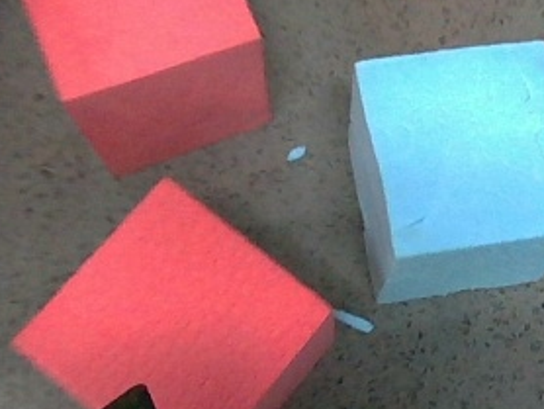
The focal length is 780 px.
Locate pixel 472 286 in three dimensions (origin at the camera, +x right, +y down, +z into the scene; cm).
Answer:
(6.8, 2.8, 25.7)

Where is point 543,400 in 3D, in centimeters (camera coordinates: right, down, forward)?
(9.1, 6.6, 24.9)

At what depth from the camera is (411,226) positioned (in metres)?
0.210

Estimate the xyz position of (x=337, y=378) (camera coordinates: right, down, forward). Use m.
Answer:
(0.022, 0.057, 0.255)

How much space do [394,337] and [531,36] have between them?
5.15 inches

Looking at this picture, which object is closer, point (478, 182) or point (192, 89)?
point (478, 182)

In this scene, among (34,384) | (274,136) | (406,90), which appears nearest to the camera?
(406,90)

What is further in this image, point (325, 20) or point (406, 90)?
point (325, 20)

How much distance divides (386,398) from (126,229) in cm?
10.2

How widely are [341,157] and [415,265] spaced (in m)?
0.073

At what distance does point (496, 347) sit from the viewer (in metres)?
0.256

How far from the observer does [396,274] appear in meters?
0.225

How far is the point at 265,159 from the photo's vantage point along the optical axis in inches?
11.09

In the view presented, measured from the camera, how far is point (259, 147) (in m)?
0.283

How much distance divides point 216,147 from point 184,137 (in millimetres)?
16

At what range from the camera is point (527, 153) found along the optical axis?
0.216m

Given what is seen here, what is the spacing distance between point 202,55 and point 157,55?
12 millimetres

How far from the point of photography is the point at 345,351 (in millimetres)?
258

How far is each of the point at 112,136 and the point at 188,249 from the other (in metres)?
0.061

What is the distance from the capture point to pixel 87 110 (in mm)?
236

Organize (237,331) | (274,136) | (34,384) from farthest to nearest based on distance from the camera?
(274,136) → (34,384) → (237,331)

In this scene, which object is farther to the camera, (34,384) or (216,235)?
(34,384)

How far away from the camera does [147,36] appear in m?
0.234
